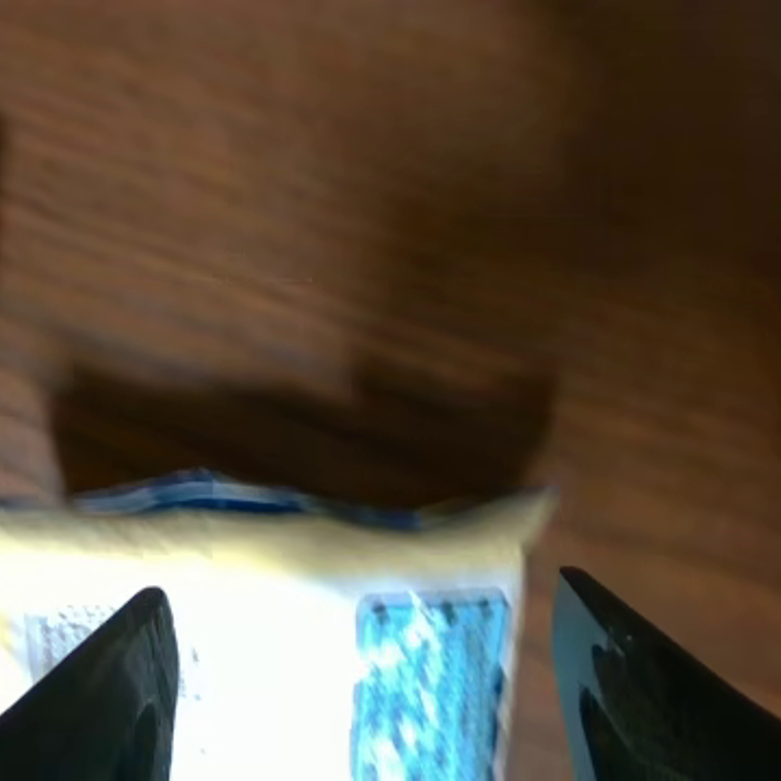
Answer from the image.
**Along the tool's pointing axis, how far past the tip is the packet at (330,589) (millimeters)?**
approx. 33 mm

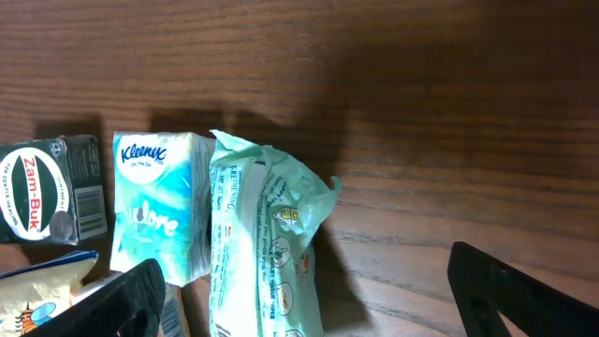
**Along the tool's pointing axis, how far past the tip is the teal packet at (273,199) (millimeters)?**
approx. 32 mm

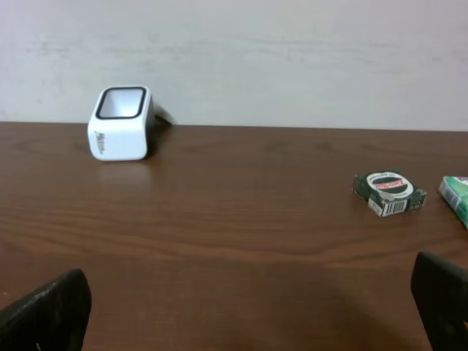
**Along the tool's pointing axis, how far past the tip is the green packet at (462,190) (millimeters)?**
approx. 265 mm

